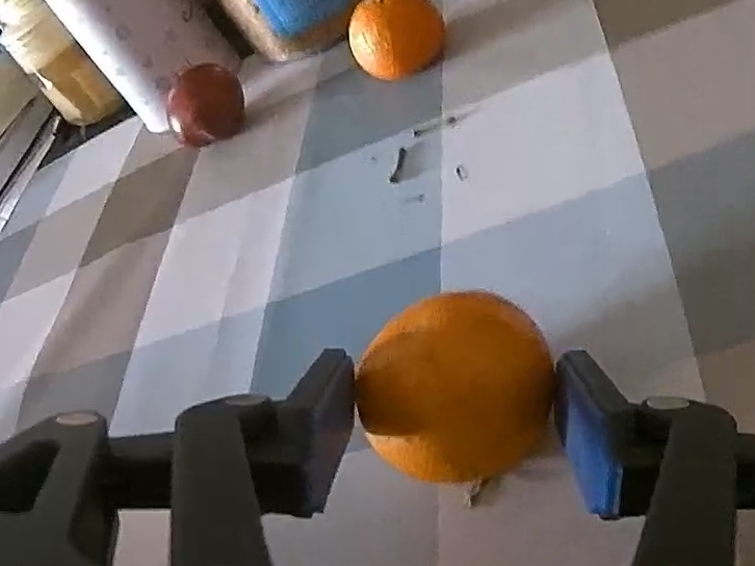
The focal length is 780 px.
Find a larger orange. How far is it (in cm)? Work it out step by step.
Position in the image: (456, 381)
Endpoints: (447, 293), (463, 481)
Size in pixels = sqrt((463 - 447)**2 + (481 - 293)**2) = 189 px
Real size ~ 3.5 cm
Depth = focal length * real size / size in pixels = 780 * 3.5 / 189 = 14.4 cm
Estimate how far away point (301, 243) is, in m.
0.261
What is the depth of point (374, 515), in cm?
17.0
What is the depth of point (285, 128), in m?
0.325
